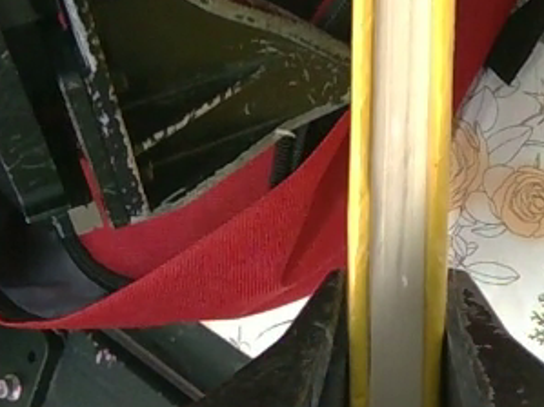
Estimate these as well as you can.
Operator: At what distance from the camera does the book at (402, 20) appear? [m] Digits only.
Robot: 0.10
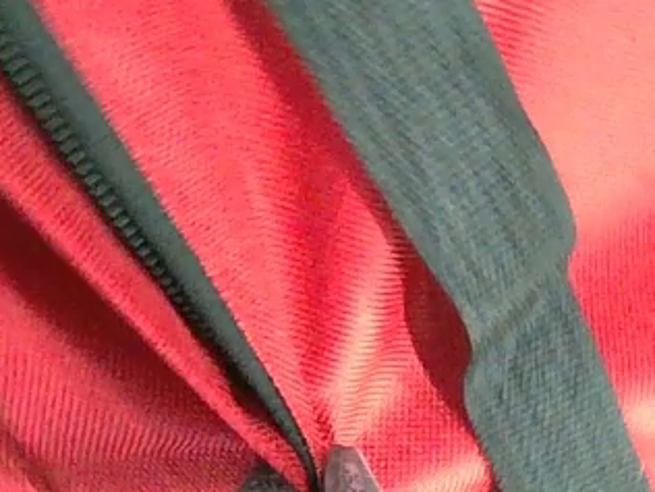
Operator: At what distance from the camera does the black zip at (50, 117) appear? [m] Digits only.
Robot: 0.12
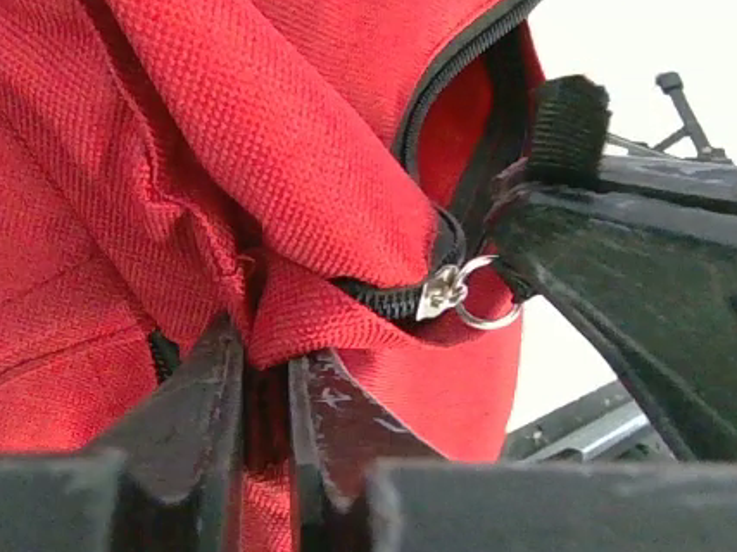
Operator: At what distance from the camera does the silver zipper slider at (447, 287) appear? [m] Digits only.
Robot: 0.13
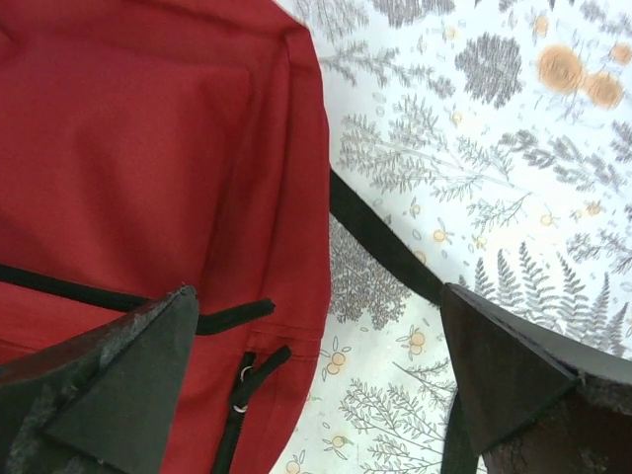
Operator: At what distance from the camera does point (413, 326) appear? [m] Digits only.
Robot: 0.32
